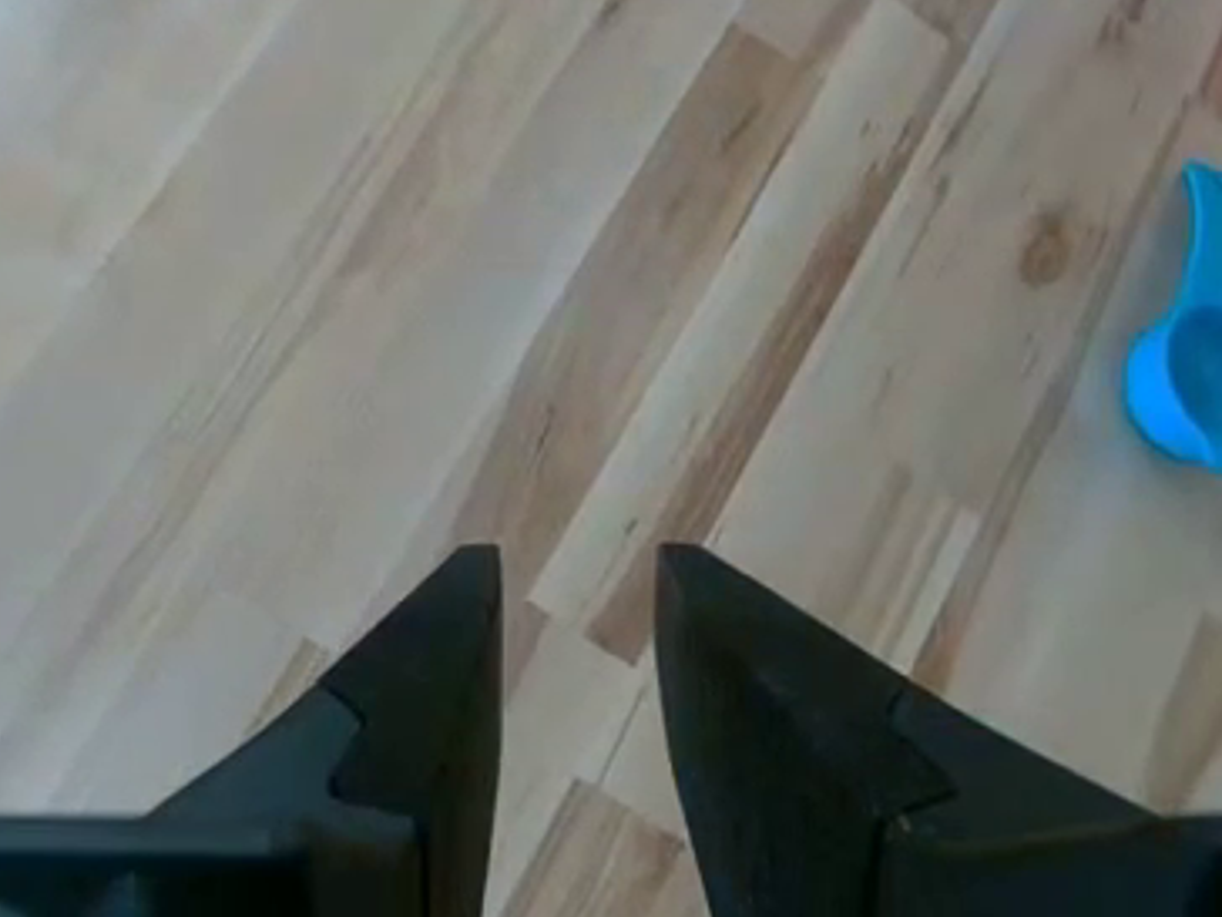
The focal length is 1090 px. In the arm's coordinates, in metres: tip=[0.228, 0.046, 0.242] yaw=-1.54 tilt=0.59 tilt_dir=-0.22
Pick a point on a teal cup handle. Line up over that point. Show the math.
Teal cup handle: at (1216, 394)
Where the gripper would land: (397, 637)
Gap right in the picture ≈ 0.303 m
Gap up in the picture ≈ 0.089 m
Picture right, in the arm's axes = (cos(yaw), sin(yaw)) = (cos(-1.54), sin(-1.54)) = (0.031, -1.000)
Picture up, in the arm's axes = (-sin(yaw), cos(yaw)) = (1.000, 0.031)
Move = gap right · picture right + gap up · picture up = 0.303 · (0.031, -1.000) + 0.089 · (1.000, 0.031) = (0.098, -0.300) m
Target = tip + move = (0.228, 0.046) + (0.098, -0.300) = (0.326, -0.254) m
Distance to move = √(0.098² + (-0.300)²) = 0.316 m
Lined up before moving (within 0.02 m)? 0.316 ≥ 0.02, so no
